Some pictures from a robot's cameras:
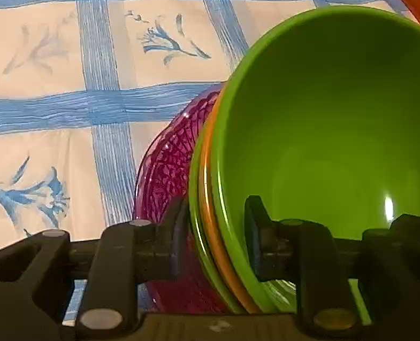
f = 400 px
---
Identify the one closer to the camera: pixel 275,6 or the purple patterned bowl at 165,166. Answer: purple patterned bowl at 165,166
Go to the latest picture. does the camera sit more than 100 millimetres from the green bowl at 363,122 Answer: Yes
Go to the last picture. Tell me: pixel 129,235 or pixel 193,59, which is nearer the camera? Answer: pixel 129,235
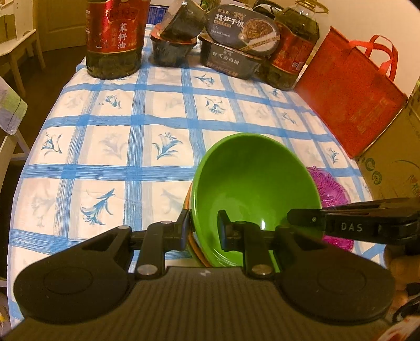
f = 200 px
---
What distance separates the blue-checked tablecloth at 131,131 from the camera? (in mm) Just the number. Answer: 339
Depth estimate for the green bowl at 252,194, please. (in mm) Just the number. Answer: 226
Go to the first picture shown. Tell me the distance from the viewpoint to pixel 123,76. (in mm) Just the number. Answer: 275
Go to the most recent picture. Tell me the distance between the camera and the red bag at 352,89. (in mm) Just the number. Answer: 425
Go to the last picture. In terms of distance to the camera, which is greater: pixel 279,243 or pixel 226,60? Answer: pixel 226,60
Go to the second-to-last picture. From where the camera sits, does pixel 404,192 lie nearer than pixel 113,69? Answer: Yes
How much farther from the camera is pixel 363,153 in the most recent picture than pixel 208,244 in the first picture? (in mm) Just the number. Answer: 349
